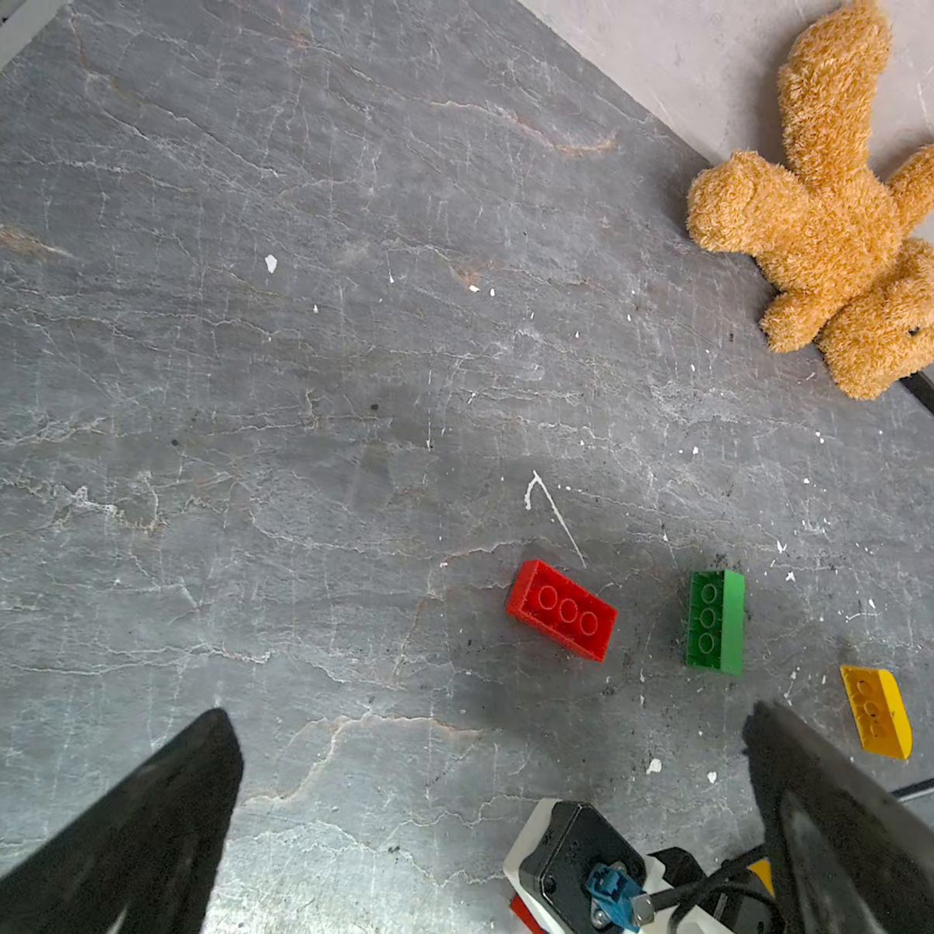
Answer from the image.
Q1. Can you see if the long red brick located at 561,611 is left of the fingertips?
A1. nope

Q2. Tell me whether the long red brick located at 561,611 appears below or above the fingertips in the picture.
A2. above

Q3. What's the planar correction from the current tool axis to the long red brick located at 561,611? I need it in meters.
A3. 0.040 m right and 0.135 m down

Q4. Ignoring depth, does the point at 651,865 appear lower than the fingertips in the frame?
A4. yep

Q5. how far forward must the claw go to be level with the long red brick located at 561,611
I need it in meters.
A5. 0.174 m

